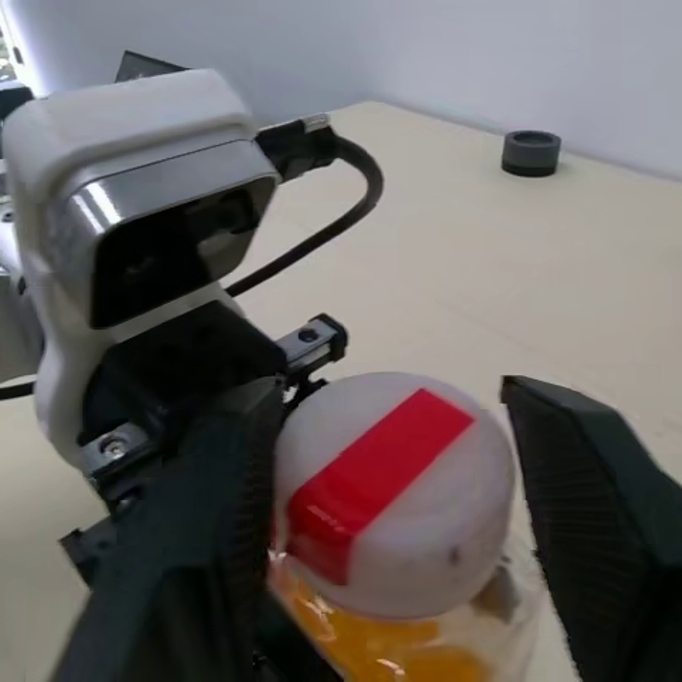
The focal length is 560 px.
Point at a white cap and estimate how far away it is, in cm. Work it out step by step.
Location: (395, 475)
Edge pixels: (394, 374), (394, 617)
Size in the image = 617 - 374 = 243 px
Real size ≈ 4.2 cm
Depth = focal length · real size / size in the image = 560 · 4.2 / 243 = 9.7 cm
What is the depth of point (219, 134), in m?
0.109
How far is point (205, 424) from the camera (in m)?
0.081
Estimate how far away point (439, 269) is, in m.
0.436
